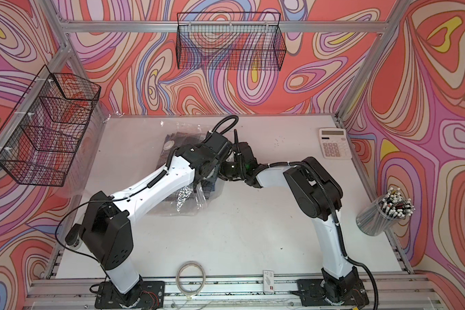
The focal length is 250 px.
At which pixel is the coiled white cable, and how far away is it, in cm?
(188, 293), 74.4 cm
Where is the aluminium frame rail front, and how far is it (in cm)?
(266, 305), 73.1 cm
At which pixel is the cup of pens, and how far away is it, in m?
(387, 209), 0.742 m
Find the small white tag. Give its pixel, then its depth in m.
(267, 276), 0.769 m
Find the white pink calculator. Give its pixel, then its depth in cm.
(334, 141), 109.2 cm
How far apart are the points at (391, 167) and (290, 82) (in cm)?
52.1
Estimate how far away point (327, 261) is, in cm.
65.5
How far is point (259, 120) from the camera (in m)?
1.224
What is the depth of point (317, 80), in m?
1.122
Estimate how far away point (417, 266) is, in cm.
81.9
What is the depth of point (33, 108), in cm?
73.4
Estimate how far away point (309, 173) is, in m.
0.650
